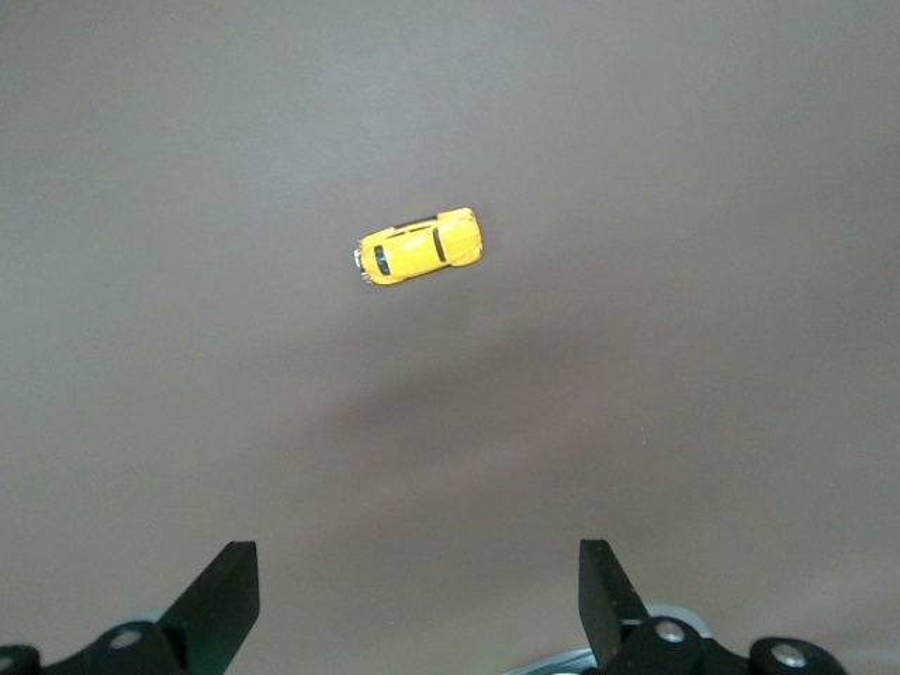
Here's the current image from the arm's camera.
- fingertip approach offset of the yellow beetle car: 11.9 in
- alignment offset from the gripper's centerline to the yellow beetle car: left: 0.7 in, up: 4.6 in
